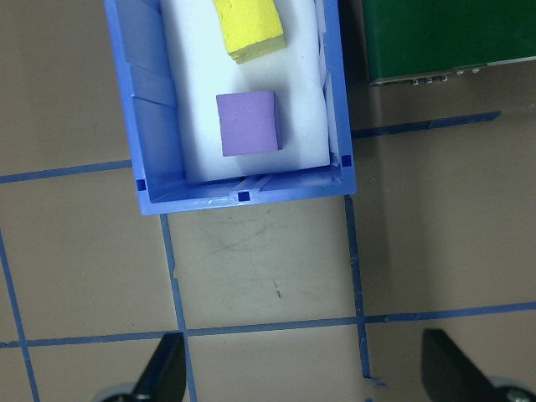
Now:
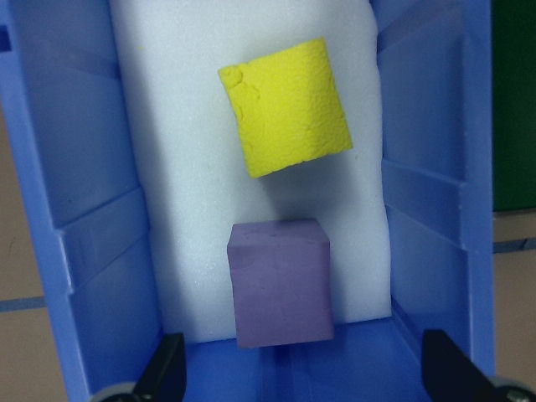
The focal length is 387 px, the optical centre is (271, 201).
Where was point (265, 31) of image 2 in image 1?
out of view
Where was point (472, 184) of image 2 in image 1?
[332, 34]
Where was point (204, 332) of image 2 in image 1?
[210, 175]
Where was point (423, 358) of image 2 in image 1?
on the gripper
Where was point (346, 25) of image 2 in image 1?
out of view
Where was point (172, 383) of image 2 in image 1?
on the gripper
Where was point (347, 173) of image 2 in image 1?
[297, 68]
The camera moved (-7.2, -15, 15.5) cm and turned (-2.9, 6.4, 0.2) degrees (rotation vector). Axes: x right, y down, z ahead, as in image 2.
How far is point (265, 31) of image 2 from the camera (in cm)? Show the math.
In image 1: out of view, so can't triangulate
Depth ≈ 24.9 cm
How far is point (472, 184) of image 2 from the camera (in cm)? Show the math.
In image 1: (332, 34)
Lens distortion: small
Corrected for the turn = (332, 34) rotated by (2.9, -6.4, -0.2) degrees = (289, 12)
Parallax in x = 289 - 472 = -183 px
Pixels from centre = 289 - 271 = 18 px
Depth = (focal length * move right - pixels from centre * move ahead) / parallax = (387 * (-7.2) - 18 * 15.5) / (-183) = (-2786.4 - 279) / (-183) = -3065.4 / (-183) = 16.8 cm
